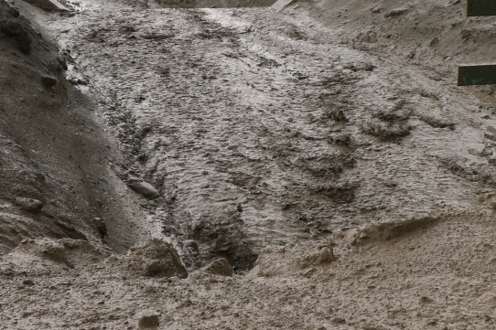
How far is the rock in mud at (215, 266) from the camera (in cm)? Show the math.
Edges: (201, 269), (232, 274)
Real span ≈ 25.5 cm
Apparent span = √((232 - 201)² + (274 - 269)²) = 31 px
Focal length ≈ 710 px
Distance = focal length × real span / apparent span = 710 × 25.5 / 31 = 584.0 cm
